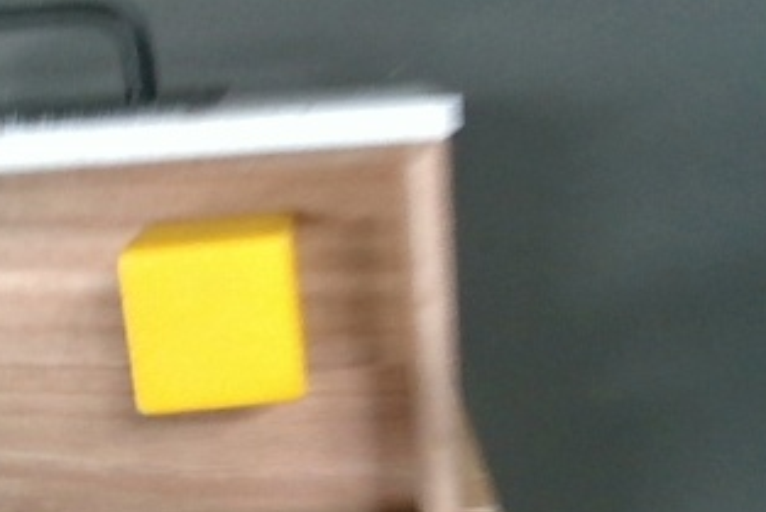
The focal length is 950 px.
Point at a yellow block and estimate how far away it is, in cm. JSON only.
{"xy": [211, 287], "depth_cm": 26.6}
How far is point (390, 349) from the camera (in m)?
0.31
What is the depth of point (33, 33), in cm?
41.5
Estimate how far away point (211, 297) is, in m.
0.27
